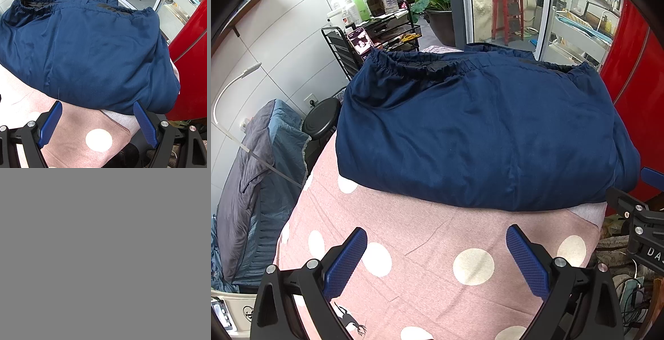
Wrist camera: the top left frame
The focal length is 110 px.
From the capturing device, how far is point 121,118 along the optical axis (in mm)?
286

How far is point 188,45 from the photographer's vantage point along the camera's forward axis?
46.2cm

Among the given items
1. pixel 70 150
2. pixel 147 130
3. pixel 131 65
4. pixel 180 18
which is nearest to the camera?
pixel 147 130

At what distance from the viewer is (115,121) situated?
281 mm

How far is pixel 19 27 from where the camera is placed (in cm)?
24.0

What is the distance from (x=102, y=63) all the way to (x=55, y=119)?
0.127m

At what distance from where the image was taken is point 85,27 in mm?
204

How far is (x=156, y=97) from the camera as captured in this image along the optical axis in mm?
201

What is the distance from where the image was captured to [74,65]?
0.199 m

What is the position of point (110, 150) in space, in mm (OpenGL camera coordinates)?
(23, -187, -268)

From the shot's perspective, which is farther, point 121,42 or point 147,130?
point 121,42

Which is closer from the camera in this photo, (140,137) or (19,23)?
(19,23)

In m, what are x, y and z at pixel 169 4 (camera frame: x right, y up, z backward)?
(0.871, 0.980, -0.946)

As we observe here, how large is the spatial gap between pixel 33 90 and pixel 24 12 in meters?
0.252

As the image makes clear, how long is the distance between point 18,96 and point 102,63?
1.010 ft

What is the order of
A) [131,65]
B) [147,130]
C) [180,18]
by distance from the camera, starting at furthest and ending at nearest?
1. [180,18]
2. [131,65]
3. [147,130]

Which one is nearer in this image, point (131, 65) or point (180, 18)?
point (131, 65)

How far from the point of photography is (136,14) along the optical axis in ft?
0.749

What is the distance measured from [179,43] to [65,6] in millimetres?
642

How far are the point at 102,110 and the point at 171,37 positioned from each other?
143.6 centimetres

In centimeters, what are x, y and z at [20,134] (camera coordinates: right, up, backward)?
(-5.6, -3.7, -5.4)

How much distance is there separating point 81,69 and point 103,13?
149 millimetres

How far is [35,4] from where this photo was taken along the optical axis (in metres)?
0.255
